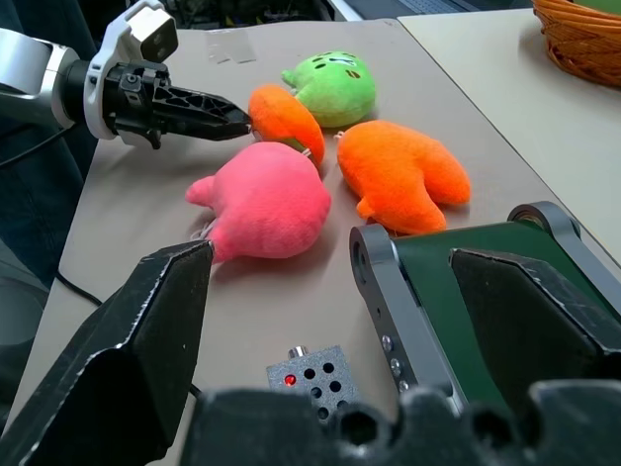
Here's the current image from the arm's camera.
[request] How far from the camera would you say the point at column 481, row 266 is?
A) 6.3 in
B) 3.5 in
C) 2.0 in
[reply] B) 3.5 in
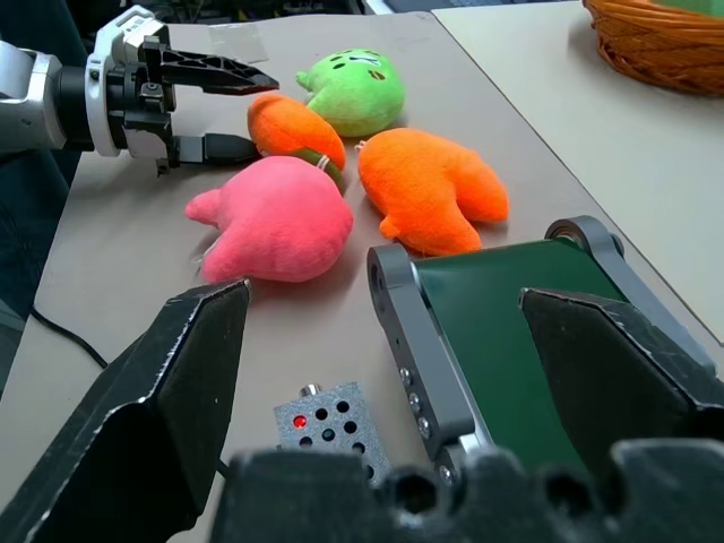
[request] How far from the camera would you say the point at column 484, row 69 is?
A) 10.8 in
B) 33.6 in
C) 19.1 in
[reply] C) 19.1 in
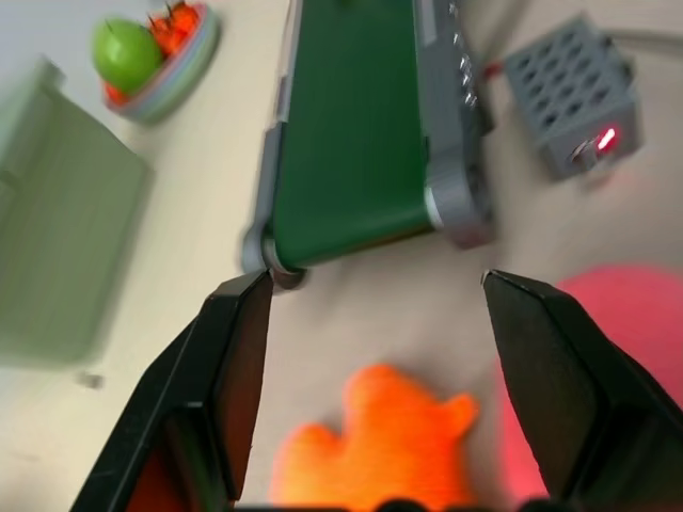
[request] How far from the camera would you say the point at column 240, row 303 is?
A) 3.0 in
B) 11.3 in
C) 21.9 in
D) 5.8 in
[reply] A) 3.0 in
